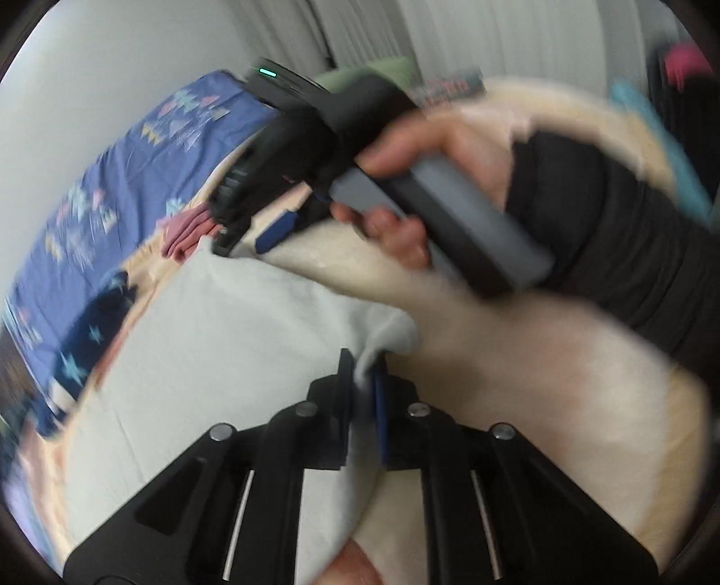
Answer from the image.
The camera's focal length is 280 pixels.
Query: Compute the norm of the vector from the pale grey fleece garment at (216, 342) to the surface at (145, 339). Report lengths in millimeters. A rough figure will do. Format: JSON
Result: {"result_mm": 124}
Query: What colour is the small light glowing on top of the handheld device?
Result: The small light is green.
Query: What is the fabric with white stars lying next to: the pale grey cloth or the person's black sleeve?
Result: The pale grey cloth
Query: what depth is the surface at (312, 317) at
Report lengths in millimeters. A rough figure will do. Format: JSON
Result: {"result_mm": 159}
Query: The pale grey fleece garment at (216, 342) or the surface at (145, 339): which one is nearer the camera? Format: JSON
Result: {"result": "pale grey fleece garment at (216, 342)"}
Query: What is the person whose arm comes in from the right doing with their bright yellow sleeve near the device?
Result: The sleeve is black, not yellow; that hand is holding the device.
